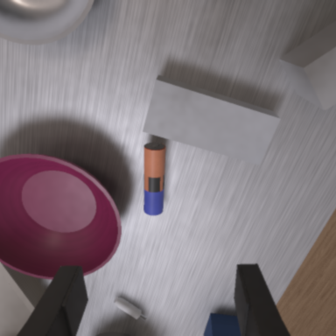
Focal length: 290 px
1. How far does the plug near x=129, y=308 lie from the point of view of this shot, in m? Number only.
0.335
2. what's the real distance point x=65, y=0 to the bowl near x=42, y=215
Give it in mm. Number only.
189
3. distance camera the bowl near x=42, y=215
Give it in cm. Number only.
28.9
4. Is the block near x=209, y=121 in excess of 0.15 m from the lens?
yes
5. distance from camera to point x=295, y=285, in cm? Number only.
119.2
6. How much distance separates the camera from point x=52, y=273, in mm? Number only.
282
